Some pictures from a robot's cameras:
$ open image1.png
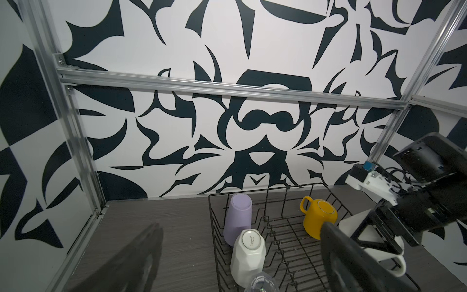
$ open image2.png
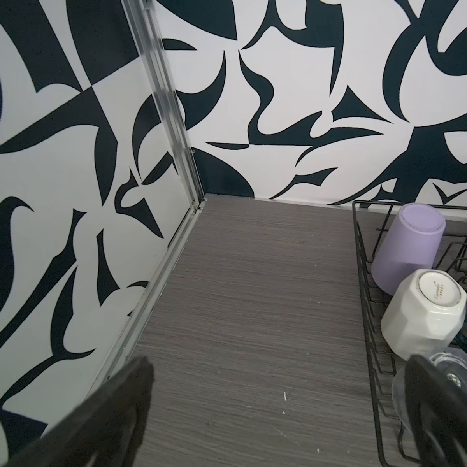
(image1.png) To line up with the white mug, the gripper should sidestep right.
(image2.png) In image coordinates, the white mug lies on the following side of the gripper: right.
